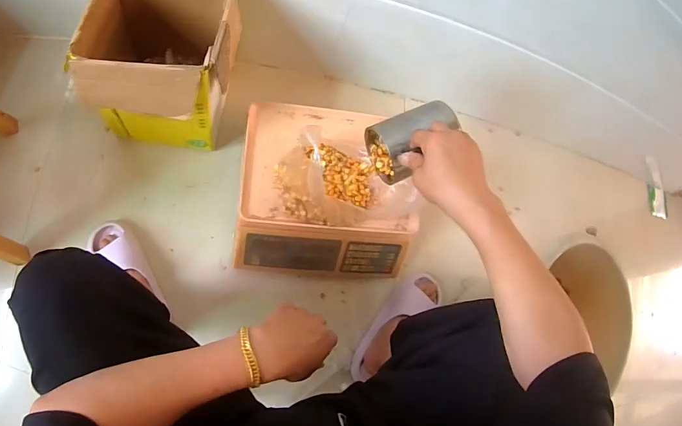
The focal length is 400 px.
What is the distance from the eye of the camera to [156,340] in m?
0.335

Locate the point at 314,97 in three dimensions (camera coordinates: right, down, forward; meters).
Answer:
(-0.060, -0.279, 0.948)

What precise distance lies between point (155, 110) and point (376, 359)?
23.85 inches

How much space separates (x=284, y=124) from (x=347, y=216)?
0.679ft

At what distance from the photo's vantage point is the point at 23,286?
0.862ft

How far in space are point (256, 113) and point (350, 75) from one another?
0.299 metres

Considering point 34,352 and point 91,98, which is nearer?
point 34,352

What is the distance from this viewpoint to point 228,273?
2.445ft

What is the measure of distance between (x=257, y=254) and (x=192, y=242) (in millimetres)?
141

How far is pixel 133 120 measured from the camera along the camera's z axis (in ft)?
2.162

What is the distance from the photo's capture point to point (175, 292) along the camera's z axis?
717mm

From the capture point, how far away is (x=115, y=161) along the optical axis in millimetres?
732

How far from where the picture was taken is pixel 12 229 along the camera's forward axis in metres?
0.629

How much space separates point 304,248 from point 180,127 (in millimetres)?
320

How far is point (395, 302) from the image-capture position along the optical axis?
2.596 ft

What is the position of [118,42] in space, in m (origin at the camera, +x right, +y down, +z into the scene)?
(-0.435, -0.343, 0.657)

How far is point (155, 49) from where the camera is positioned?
0.727 meters

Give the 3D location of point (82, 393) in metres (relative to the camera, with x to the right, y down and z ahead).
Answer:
(-0.189, 0.148, 0.239)

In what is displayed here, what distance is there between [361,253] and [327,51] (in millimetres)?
431
